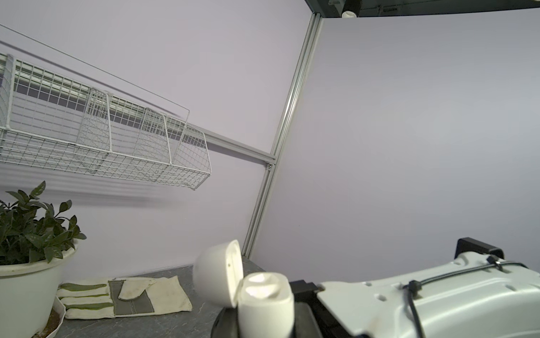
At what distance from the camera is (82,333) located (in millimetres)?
392

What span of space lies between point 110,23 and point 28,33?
0.130 m

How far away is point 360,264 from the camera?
77.4cm

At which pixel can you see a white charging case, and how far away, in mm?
[266,329], 74 mm

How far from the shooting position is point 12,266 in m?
0.289

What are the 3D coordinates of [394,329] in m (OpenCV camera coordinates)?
(0.065, 0.078, 0.123)

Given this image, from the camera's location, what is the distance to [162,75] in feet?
1.849

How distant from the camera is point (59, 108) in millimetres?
428

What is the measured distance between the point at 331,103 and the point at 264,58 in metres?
0.289

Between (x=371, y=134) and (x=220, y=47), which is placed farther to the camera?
(x=371, y=134)

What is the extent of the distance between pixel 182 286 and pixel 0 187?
0.418 metres

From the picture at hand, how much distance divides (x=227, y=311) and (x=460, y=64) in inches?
35.73

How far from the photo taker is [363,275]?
2.503 feet

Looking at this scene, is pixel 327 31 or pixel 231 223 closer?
pixel 231 223

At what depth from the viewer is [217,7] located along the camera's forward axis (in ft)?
2.102

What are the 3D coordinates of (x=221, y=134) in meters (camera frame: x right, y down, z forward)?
(-0.153, -0.098, 0.748)

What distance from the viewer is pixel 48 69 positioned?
40.3 centimetres

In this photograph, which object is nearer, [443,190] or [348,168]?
[443,190]
